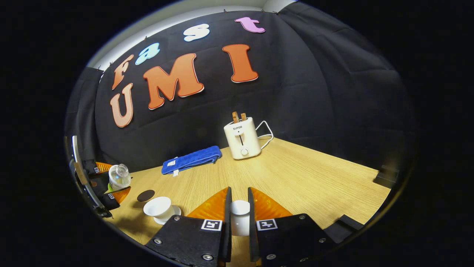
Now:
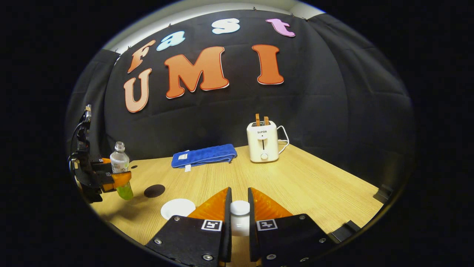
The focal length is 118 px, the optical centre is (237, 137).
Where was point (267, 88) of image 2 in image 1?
[242, 85]
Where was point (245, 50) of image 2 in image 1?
[217, 52]
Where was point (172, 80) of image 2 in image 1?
[152, 91]
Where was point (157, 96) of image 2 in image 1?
[141, 108]
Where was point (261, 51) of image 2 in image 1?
[232, 51]
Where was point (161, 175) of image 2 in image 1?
[153, 182]
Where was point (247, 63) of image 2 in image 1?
[220, 64]
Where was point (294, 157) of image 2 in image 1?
[279, 150]
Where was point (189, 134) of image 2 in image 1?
[175, 141]
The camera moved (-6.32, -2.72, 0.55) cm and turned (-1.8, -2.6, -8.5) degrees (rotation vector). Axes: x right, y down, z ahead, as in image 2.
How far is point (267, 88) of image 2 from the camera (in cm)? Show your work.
Match in image 1: (242, 85)
Lens distortion: too large to triangulate
Depth ≈ 60.9 cm
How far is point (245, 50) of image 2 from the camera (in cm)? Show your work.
Match in image 1: (217, 52)
Lens distortion: too large to triangulate
Depth ≈ 51.3 cm
